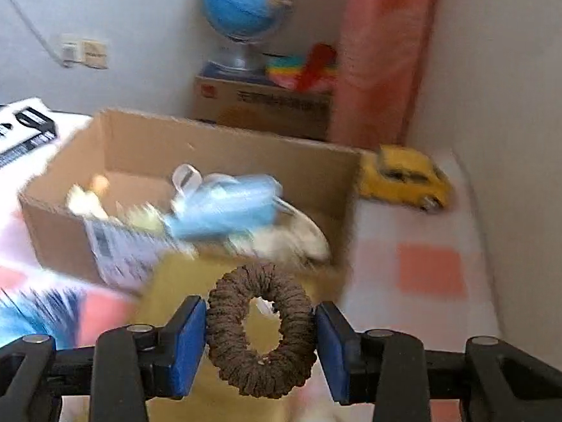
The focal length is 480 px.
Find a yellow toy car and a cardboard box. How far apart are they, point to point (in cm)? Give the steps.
Yellow toy car: pixel (397, 175), depth: about 42.5 cm
Cardboard box: pixel (137, 149), depth: about 41.2 cm
Difference across the image: about 23.5 cm
Depth difference = 42.5 - 41.2 = 1.3 cm
Distance = sqrt(difference across the image^2 + depth difference^2) = sqrt(23.5^2 + 1.3^2) = 23.5 cm
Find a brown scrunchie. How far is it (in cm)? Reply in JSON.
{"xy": [272, 374], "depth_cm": 13.0}
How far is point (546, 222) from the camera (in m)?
0.287
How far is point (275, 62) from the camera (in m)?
1.157
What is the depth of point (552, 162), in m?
0.289
